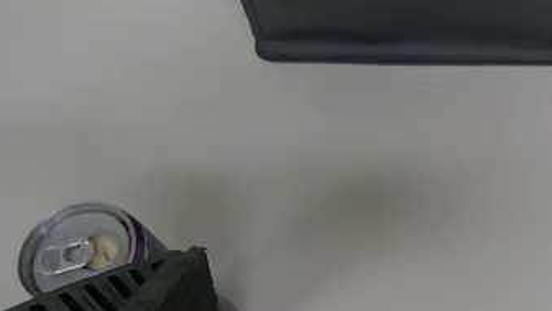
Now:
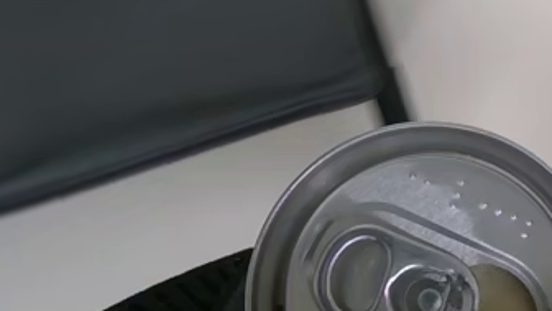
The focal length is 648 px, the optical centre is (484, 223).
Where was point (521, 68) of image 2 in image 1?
out of view
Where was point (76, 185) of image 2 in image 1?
[408, 60]
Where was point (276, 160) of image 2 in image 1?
[530, 83]
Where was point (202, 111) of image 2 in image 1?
[503, 39]
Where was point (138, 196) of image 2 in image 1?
[441, 78]
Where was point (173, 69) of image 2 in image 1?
out of view
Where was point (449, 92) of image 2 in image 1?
out of view
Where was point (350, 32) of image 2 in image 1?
out of view
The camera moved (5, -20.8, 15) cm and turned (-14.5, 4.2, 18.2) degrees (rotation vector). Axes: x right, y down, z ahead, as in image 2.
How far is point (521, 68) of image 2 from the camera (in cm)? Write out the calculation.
In image 1: out of view, so can't triangulate
Depth ≈ 34.0 cm
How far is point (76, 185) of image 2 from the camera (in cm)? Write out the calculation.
In image 1: (408, 60)
Lens distortion: too large to triangulate
Depth ≈ 32.6 cm
